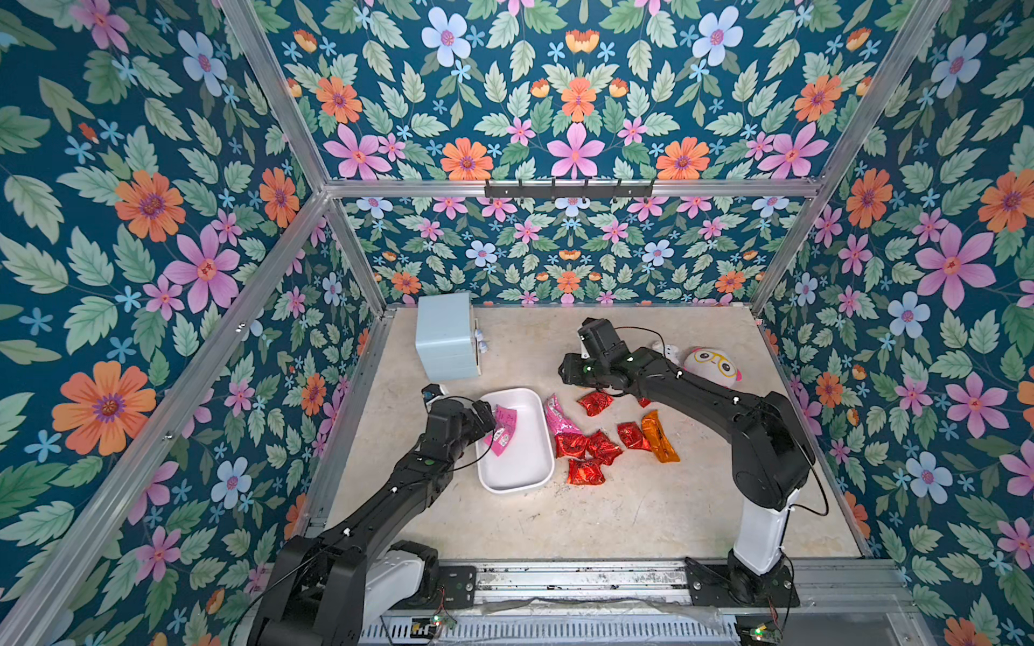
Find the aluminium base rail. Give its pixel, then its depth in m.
(521, 602), 0.734 m
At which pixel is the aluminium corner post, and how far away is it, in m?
(846, 161), 0.884 m
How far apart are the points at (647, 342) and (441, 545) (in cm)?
72.7
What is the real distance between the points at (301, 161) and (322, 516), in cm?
78.4
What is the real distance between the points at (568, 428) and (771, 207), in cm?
76.3
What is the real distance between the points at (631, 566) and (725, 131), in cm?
93.5
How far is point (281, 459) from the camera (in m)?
0.841
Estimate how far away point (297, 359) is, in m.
0.899
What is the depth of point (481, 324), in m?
1.177
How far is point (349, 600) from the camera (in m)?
0.414
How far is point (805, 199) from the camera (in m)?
0.976
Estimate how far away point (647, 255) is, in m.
1.125
